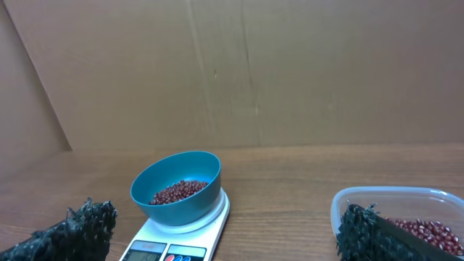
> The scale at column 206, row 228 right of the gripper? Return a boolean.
False
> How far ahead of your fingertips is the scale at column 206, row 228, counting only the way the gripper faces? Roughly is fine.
22cm
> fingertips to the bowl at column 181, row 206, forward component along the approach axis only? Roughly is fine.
21cm
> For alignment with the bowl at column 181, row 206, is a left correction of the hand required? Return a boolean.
True
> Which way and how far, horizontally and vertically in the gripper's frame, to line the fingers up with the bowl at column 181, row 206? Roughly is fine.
Left: 8cm and down: 19cm
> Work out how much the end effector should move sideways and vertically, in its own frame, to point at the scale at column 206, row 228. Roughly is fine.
Left: 4cm and down: 25cm
